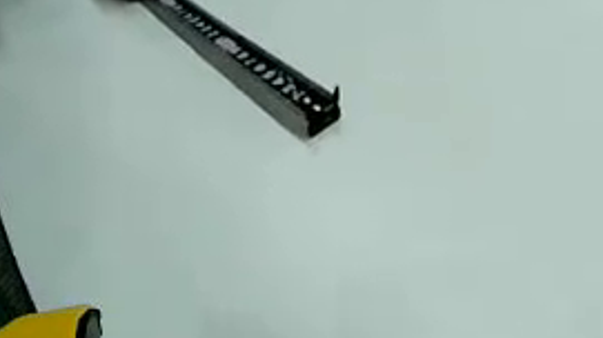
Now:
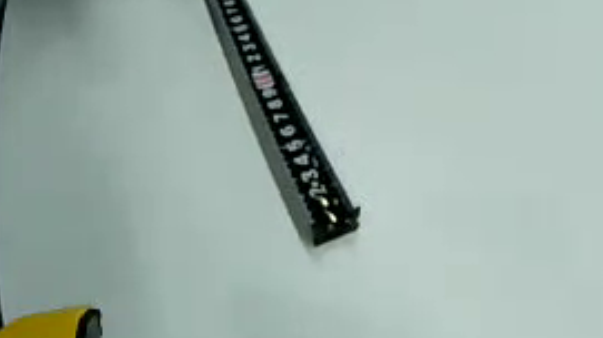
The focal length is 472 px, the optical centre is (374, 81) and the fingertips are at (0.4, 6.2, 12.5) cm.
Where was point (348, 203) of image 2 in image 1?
[325, 94]
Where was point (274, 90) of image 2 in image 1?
[238, 47]
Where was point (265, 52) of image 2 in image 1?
[221, 27]
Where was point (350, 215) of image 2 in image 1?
[331, 103]
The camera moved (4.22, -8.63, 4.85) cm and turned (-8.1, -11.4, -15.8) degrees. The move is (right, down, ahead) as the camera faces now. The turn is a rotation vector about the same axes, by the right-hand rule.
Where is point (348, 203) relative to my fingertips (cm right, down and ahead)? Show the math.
In image 1: (325, 94)
Lens distortion: small
With the camera's turn undone = (325, 94) rotated by (8.1, 11.4, 15.8) degrees = (426, 27)
Disparity in y = 27 − 203 = -176 px
Pixels from centre = 27 − 81 = -54 px
Depth = (focal length × move down − pixels from centre × move ahead) / disparity = (472 × (-8.63) − (-54) × 4.85) / (-176) = (-4073.36 − (-261.9)) / (-176) = -3811.46 / (-176) = 21.7 cm
Right of the camera = (x − centre x) × depth / focal length = (348 − 374) × 21.7 / 472 = -1.2 cm
Down from the camera = (y − centre y) × depth / focal length = (203 − 81) × 21.7 / 472 = 5.6 cm
From the fingertips = (right, down, depth) − fingertips = (-1.2, 5.6, 21.7) − (0.4, 6.2, 12.5) = (-1.6, -0.6, 9.2) cm
Between the fingers? no
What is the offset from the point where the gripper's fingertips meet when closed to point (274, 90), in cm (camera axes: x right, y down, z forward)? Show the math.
In image 1: (238, 47)
Lens distortion: small
With the camera's turn undone = (238, 47) rotated by (8.1, 11.4, 15.8) degrees = (356, -41)
Disparity in y = -41 − 90 = -131 px
Pixels from centre = -41 − 81 = -122 px
Depth = (focal length × move down − pixels from centre × move ahead) / disparity = (472 × (-8.63) − (-122) × 4.85) / (-131) = (-4073.36 − (-591.7)) / (-131) = -3481.66 / (-131) = 26.6 cm
Right of the camera = (x − centre x) × depth / focal length = (274 − 374) × 26.6 / 472 = -5.6 cm
Down from the camera = (y − centre y) × depth / focal length = (90 − 81) × 26.6 / 472 = 0.5 cm
From the fingertips = (right, down, depth) − fingertips = (-5.6, 0.5, 26.6) − (0.4, 6.2, 12.5) = (-6.0, -5.7, 14.1) cm
Between the fingers? no
